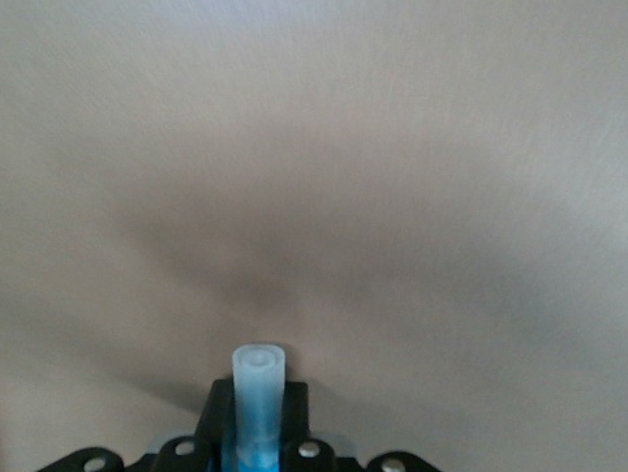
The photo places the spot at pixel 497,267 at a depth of 15.2 cm.
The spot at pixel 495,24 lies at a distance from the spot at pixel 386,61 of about 3.0 cm.
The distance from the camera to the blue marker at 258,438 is 14.3 cm.
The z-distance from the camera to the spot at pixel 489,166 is 14.4 cm.
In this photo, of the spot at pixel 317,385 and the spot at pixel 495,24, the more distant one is the spot at pixel 317,385.
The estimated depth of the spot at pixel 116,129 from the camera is 13.9 cm.
